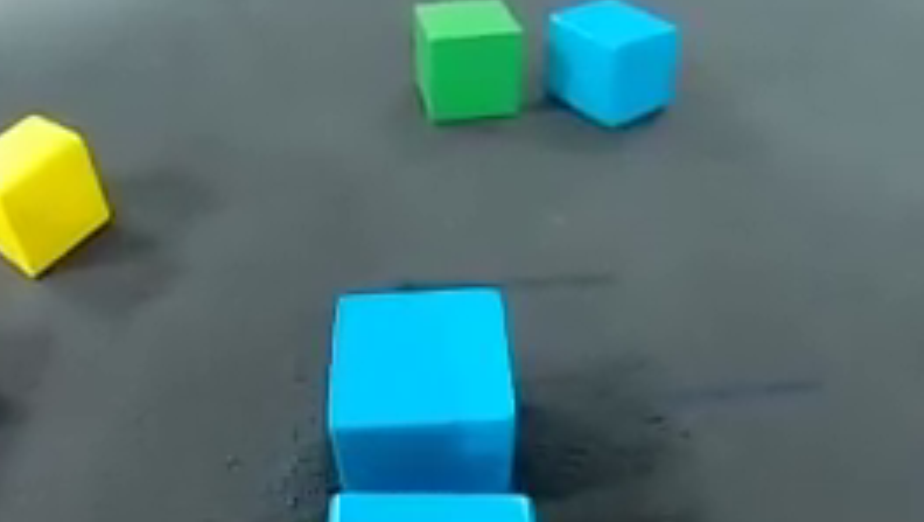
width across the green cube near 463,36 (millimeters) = 33
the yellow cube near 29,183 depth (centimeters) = 17.0
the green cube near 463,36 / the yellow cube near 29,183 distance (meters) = 0.133
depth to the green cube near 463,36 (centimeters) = 21.7
